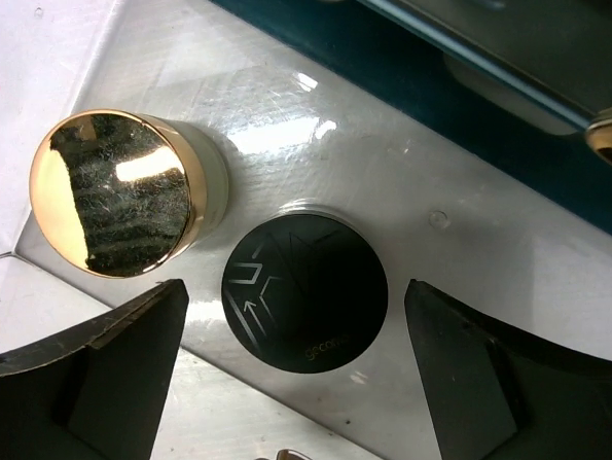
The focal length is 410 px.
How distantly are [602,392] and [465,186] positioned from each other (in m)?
0.128

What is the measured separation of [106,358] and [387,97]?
0.139 m

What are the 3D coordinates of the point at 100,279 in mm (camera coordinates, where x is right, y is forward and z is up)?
(-96, 185, -23)

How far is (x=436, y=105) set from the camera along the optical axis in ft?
0.547

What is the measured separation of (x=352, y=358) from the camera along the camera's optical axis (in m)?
0.153

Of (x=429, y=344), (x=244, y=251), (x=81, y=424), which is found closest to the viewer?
(x=81, y=424)

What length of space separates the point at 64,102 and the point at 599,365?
0.205 m

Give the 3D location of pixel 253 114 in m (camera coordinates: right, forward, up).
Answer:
(-0.022, 0.172, 0.049)

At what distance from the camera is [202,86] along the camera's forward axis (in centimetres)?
17.2

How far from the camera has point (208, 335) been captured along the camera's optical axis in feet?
0.613

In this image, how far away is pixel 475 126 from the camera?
0.548 feet

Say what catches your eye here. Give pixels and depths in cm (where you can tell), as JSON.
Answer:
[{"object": "mirror-gold-lidded jar", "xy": [111, 192]}, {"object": "round matte black jar", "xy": [304, 290], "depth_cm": 14.9}]

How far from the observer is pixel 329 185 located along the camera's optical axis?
0.574ft

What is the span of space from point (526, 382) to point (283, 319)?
9.2 cm

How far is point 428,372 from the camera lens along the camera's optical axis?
0.411 ft

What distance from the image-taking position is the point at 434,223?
0.175 metres

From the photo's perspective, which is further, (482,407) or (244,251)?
(244,251)

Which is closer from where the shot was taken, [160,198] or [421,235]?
[160,198]
